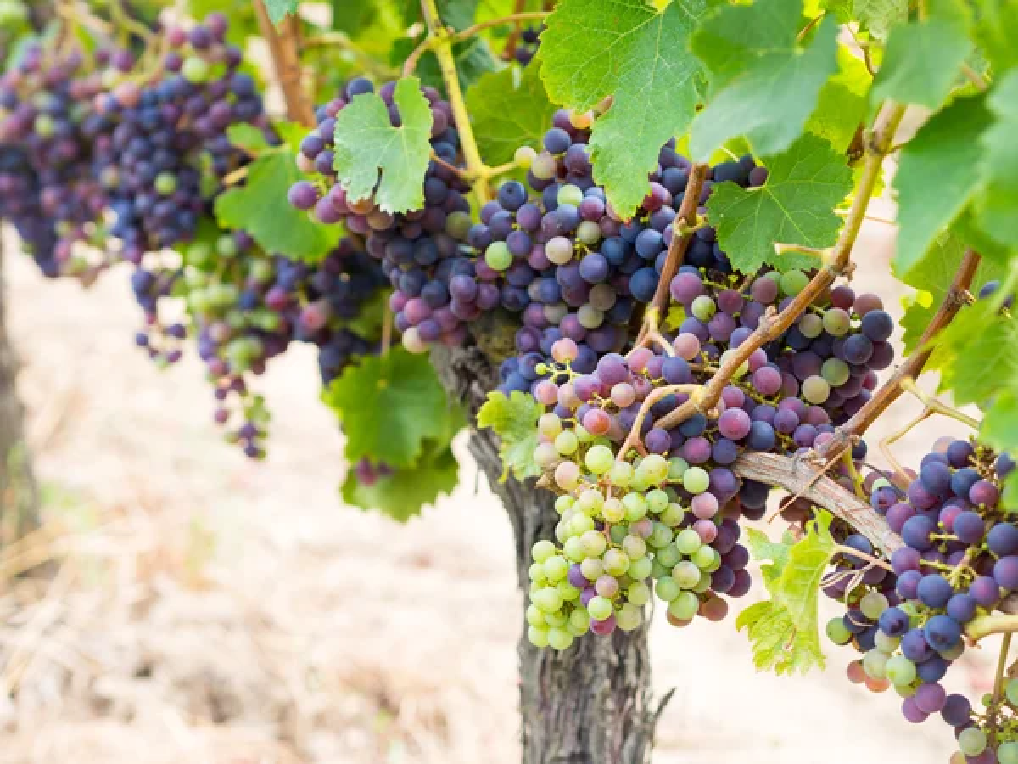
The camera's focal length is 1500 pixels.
Does a 20 mm opening suffice to grasp the grape stem @ 815,282 across its width? Answer: Yes.
Hey, which is nearer the camera, the grape stem @ 815,282 or the ripening grape bunch @ 411,231? Tell me briefly. Answer: The grape stem is the nearer one.
